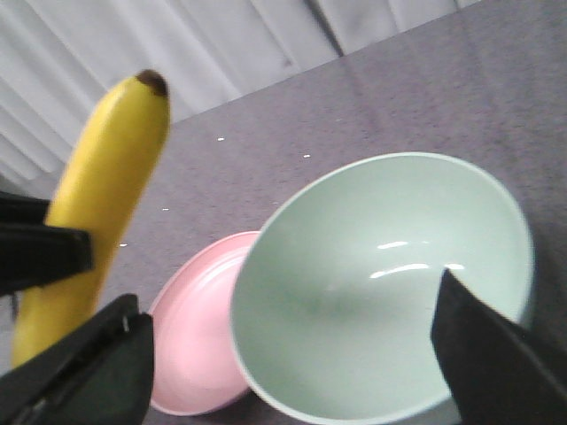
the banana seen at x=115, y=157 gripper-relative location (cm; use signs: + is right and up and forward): -7, 3, 7
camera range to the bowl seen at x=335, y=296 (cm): 36
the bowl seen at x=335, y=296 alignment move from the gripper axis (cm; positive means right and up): 4, -13
